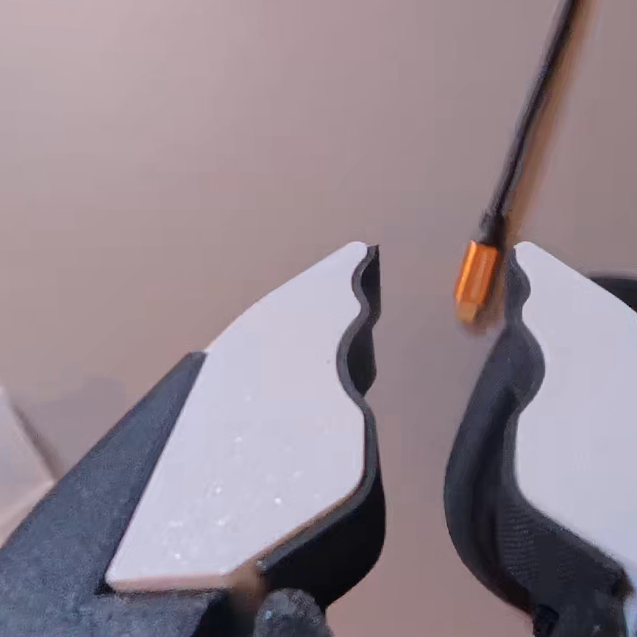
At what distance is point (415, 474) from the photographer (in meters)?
0.22

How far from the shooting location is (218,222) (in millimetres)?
211

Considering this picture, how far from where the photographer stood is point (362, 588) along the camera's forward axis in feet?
0.74

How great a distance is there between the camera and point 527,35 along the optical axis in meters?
0.18

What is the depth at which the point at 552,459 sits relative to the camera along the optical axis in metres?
0.07

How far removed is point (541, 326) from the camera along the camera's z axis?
0.309 feet

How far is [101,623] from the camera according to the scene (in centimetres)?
6.6
